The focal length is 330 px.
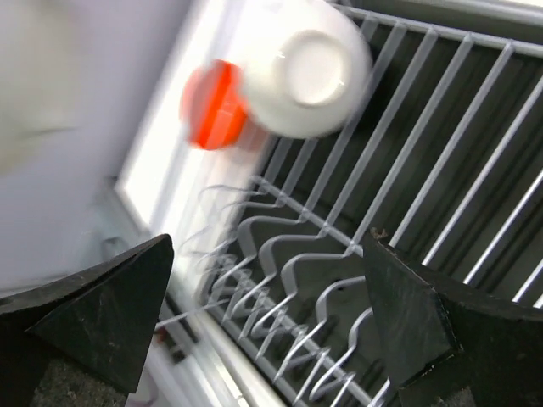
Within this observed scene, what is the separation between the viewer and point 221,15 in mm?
494

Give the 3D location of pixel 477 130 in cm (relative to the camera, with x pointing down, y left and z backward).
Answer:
(-5.4, -14.9, -24.7)

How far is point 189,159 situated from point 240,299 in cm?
24.6

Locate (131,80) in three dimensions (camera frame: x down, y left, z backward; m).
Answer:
(-0.216, 0.261, -0.587)

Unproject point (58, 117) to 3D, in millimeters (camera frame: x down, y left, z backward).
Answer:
(-142, 368, -551)

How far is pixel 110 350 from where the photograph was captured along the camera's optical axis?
96mm

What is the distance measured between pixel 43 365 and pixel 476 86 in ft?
0.970

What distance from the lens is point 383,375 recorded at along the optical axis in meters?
0.285

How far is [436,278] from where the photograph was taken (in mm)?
94

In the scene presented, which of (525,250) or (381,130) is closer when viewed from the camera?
(525,250)

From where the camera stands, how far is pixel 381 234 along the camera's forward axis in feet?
0.943

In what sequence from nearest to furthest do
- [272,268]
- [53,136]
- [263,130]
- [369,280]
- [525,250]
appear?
[369,280], [525,250], [272,268], [263,130], [53,136]

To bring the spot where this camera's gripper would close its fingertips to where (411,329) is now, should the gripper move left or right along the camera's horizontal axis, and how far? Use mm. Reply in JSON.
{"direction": "right", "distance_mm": 43}

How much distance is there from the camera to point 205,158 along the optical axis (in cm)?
49.9

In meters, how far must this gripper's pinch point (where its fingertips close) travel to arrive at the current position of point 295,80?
0.152

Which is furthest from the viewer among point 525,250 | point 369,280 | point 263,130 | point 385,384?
point 263,130

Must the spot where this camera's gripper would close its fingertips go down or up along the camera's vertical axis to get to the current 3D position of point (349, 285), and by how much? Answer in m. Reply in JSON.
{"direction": "down", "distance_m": 0.059}

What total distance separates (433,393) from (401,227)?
0.205 m

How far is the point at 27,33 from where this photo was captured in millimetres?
459

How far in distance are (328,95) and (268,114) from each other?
0.052 meters

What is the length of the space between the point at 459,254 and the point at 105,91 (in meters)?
0.590

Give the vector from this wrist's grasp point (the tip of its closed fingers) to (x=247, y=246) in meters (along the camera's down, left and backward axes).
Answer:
(0.033, 0.030, -0.237)

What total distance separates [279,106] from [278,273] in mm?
177

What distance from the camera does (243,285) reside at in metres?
0.384

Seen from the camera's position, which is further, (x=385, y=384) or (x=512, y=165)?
(x=385, y=384)

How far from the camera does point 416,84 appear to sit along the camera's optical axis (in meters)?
0.277
